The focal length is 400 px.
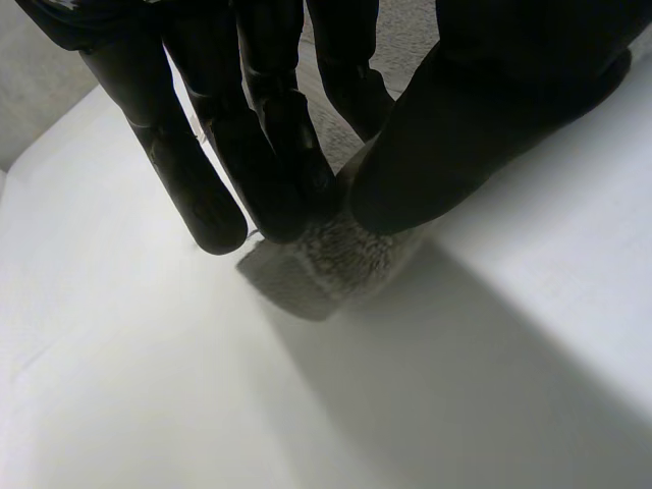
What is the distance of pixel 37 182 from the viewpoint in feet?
1.82

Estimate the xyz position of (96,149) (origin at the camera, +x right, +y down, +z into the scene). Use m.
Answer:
(-0.305, -0.131, 0.524)

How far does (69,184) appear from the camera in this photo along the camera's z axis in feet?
1.65

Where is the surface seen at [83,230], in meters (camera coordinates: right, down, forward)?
(-0.258, -0.018, 0.420)

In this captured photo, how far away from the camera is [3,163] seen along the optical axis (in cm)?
66.5

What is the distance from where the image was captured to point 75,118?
628 mm

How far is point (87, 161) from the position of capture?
1.698 ft

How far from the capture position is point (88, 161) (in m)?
0.52

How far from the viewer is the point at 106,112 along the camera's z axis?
0.58 m

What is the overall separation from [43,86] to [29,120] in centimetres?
6.3

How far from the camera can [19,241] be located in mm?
475

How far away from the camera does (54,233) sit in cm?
44.7

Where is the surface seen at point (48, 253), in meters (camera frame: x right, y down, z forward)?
(-0.301, 0.006, 0.428)
